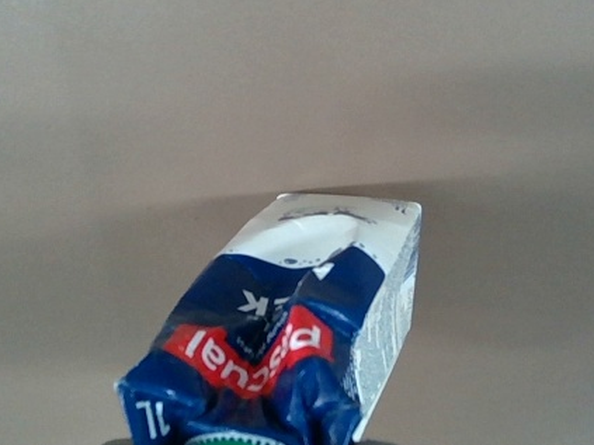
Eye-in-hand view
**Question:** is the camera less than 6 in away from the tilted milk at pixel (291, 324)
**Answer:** Yes.

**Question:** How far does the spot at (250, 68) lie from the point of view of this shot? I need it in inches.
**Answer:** Depth: 10.9 in.

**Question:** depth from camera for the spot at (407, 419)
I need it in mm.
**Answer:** Estimated at 355 mm.

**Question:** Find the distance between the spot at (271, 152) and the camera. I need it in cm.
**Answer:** 29.2 cm from the camera.

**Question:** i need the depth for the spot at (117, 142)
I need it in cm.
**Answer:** About 29.3 cm.

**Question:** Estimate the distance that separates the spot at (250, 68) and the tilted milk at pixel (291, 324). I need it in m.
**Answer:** approx 0.187 m

